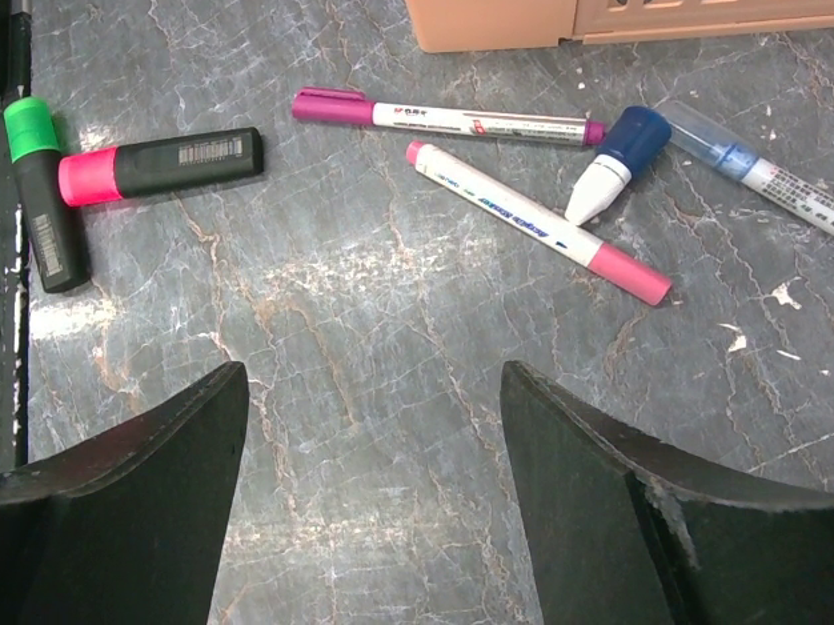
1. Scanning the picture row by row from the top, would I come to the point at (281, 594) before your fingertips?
no
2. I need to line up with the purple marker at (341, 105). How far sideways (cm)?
1.6 centimeters to the left
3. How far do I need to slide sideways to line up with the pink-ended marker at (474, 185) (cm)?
4.2 centimeters to the right
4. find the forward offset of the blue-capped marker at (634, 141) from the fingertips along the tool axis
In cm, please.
roughly 11.0 centimeters
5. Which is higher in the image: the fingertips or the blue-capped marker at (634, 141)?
the blue-capped marker at (634, 141)
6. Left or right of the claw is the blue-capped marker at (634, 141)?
right
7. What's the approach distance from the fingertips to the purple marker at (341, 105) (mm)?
roughly 159 millimeters
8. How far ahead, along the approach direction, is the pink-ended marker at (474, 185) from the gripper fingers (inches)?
roughly 4.5 inches
